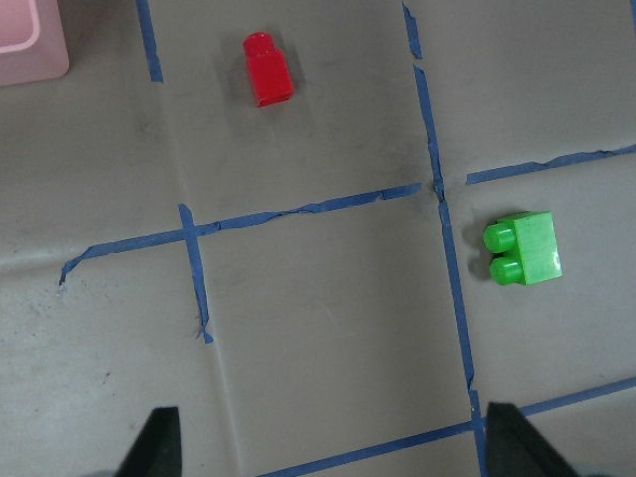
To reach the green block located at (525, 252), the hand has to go right.
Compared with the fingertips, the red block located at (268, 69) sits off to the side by 3.3 centimeters left.
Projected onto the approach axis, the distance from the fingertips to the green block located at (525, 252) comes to 30.2 centimeters.
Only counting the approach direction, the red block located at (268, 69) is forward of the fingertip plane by 28.1 centimeters.
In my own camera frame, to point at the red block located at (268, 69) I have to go up.
